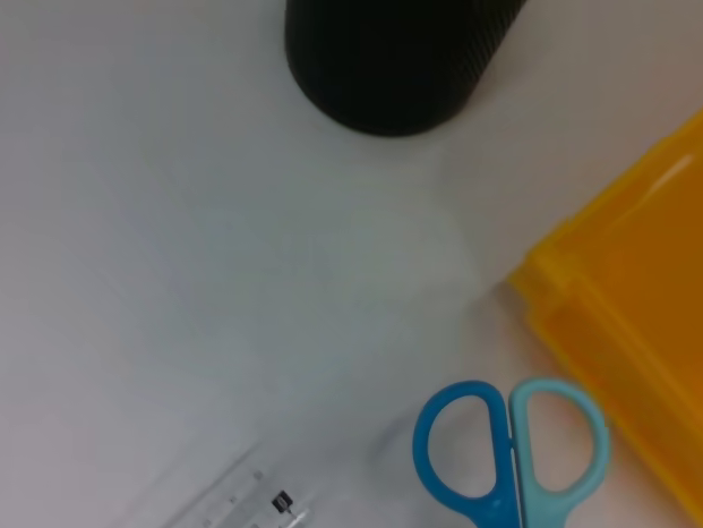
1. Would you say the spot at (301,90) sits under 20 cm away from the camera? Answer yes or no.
no
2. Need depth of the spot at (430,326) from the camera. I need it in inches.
9.8
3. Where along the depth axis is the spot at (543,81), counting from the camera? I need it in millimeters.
281
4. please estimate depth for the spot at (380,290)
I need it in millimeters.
249
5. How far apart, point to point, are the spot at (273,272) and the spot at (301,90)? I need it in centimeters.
7.3
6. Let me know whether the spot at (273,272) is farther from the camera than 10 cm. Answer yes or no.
yes
